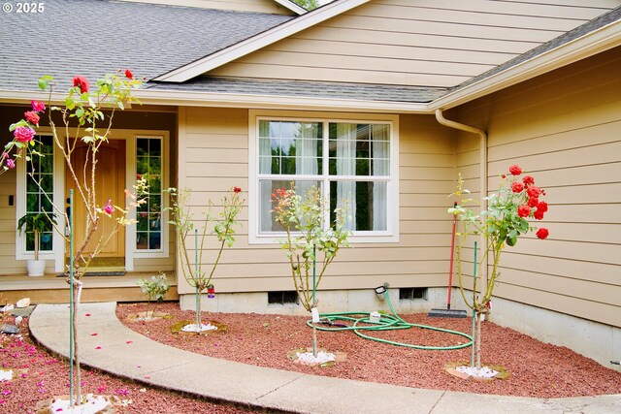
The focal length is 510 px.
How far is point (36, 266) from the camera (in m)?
6.715
